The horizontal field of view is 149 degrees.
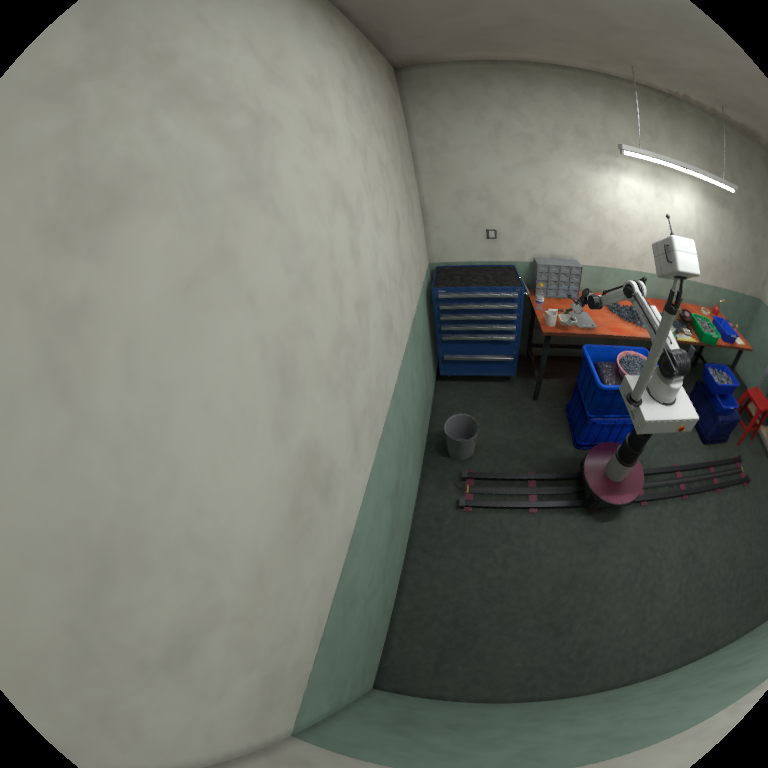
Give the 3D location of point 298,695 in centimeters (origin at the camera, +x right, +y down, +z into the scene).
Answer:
(-22.4, 81.7, 44.0)

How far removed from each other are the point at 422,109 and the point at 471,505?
2.811m

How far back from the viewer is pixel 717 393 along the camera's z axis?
1316 millimetres

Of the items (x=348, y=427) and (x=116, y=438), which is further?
(x=348, y=427)

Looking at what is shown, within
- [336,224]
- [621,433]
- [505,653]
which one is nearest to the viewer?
[336,224]

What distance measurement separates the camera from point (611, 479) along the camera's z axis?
4.573 feet

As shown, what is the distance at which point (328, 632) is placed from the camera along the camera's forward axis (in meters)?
0.638

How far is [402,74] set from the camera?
128.6 cm

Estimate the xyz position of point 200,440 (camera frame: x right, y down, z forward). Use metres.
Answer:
(-0.244, 0.075, 0.336)

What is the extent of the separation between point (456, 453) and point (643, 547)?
1.562 m

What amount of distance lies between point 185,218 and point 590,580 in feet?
7.368

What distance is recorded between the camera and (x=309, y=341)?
2.008ft

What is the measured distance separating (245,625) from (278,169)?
84.5 cm

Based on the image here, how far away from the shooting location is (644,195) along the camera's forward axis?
1.364 meters

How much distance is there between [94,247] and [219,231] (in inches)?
7.78

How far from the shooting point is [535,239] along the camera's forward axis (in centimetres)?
198.4

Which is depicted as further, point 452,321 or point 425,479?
point 452,321

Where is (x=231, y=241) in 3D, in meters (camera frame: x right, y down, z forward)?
(-0.229, -0.214, 0.368)

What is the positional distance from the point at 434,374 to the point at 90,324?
2.624 meters

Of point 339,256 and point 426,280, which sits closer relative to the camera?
point 339,256

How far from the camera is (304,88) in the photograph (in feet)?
1.477

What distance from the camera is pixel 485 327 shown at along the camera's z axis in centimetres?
213.3

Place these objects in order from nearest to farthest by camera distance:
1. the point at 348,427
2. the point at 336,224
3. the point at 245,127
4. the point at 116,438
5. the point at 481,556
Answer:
1. the point at 116,438
2. the point at 245,127
3. the point at 336,224
4. the point at 348,427
5. the point at 481,556
